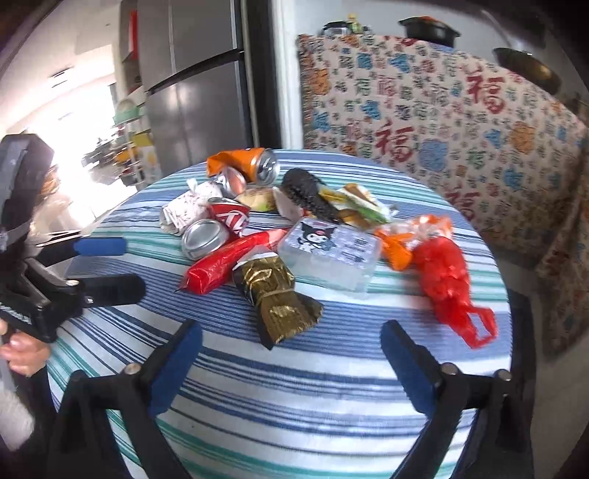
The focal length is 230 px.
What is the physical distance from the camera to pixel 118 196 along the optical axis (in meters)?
1.800

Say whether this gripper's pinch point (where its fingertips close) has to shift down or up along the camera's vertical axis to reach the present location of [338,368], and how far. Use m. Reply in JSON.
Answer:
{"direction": "down", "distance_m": 0.049}

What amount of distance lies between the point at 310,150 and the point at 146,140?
140.4 centimetres

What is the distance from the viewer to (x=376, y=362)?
0.492 ft

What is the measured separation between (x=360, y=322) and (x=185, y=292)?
0.170m

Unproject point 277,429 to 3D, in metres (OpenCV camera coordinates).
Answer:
(-0.011, 0.118, 0.117)

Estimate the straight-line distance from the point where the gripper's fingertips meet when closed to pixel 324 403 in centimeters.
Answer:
7.0

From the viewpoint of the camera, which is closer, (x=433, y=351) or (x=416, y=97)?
(x=433, y=351)

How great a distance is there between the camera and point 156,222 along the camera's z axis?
0.309m

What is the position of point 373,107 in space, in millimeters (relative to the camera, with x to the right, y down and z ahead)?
(227, -413, 510)

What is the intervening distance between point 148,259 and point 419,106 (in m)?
0.687

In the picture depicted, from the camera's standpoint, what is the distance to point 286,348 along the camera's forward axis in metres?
0.163

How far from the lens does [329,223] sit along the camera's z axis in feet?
0.750

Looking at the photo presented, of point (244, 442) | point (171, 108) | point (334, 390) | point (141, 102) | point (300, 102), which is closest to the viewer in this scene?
point (244, 442)

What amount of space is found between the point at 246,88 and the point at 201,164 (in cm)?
40.0

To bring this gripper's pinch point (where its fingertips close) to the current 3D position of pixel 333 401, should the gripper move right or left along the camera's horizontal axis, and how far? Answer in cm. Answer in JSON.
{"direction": "right", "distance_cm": 2.7}

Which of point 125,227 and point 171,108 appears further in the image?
point 171,108

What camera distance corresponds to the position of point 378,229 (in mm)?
224

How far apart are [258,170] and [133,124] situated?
2.057 meters

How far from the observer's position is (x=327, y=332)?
17.3cm

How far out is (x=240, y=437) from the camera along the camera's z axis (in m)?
0.111

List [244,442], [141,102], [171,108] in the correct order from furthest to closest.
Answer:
1. [141,102]
2. [171,108]
3. [244,442]

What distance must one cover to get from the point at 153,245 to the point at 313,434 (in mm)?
286

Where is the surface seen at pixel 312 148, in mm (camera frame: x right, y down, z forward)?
(67, -353, 698)

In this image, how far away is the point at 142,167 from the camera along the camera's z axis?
144.6cm

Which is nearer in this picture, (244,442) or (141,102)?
(244,442)

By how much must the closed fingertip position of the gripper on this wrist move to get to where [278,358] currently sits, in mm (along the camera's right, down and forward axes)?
(-12, 43, 28)
